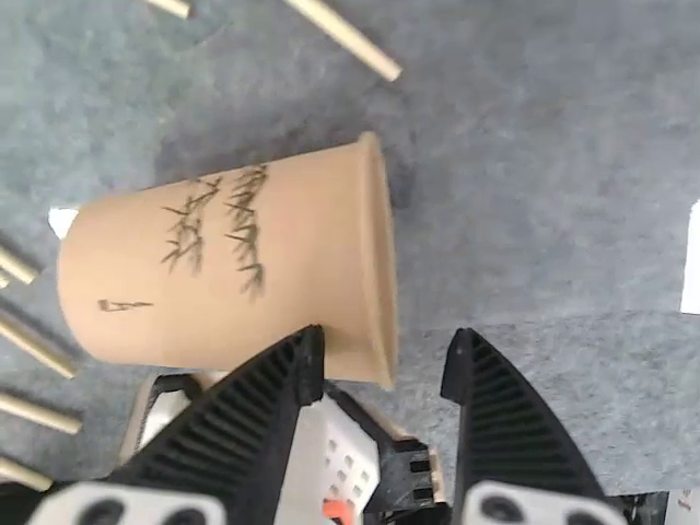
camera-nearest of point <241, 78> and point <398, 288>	Point <241, 78>.
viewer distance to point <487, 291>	20 cm.
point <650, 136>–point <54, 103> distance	21 cm.
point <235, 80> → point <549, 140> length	11 cm.
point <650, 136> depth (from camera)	17 cm.
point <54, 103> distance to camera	17 cm.
